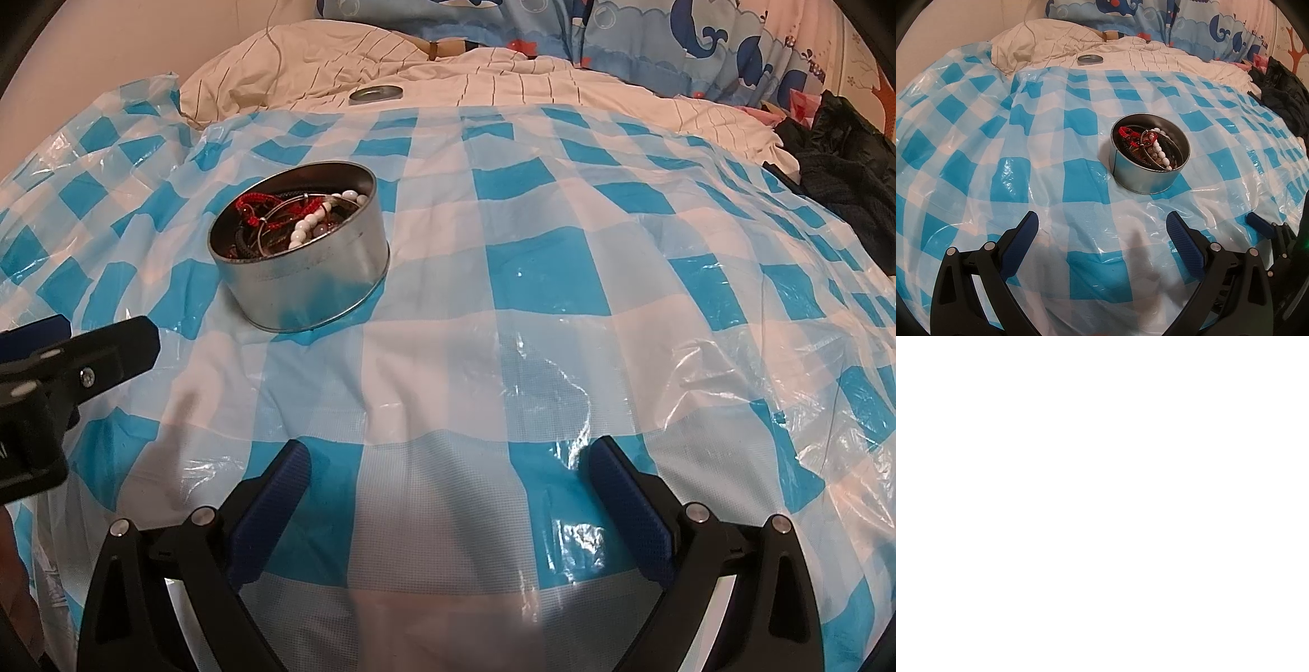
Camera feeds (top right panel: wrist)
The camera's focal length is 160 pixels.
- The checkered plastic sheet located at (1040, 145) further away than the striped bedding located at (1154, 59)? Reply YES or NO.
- NO.
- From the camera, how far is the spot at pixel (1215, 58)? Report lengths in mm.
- Around 628 millimetres.
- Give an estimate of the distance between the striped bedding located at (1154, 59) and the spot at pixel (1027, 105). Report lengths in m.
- Somewhere around 0.580 metres.
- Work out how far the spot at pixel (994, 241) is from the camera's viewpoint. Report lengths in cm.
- Around 12.9 centimetres.
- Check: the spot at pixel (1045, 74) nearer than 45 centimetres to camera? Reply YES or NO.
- YES.
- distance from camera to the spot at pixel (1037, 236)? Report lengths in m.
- About 0.145 metres.
